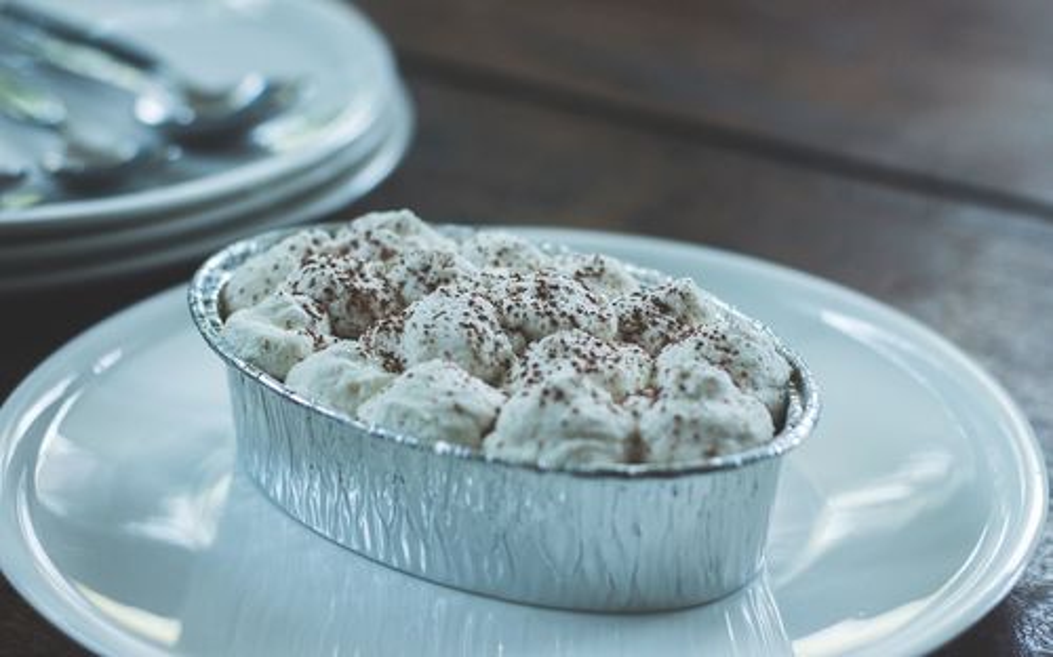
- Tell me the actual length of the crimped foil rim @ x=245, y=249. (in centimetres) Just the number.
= 14.5
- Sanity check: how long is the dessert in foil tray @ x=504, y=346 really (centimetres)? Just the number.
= 13.0
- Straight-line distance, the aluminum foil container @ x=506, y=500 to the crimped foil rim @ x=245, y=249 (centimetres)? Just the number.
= 12.6
